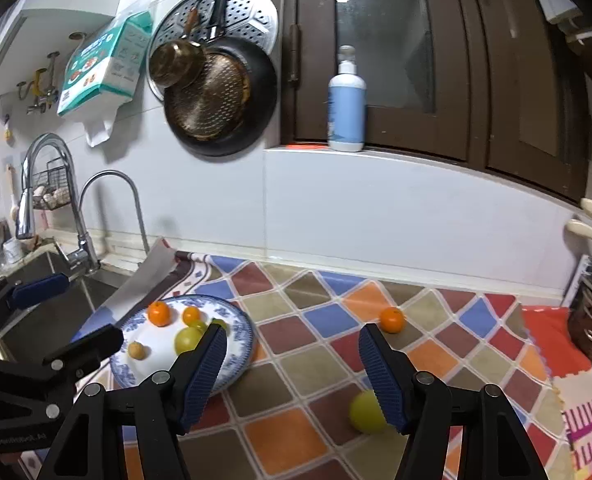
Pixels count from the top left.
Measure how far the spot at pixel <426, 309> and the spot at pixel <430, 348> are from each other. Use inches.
It comes to 3.3in.

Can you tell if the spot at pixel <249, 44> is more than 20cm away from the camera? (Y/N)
Y

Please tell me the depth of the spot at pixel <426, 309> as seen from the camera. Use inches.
I'd say 15.3in.

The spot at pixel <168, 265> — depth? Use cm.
Maybe 48.7cm.

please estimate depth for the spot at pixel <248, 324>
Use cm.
About 34.9cm from the camera.

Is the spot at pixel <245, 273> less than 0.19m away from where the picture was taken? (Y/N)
N

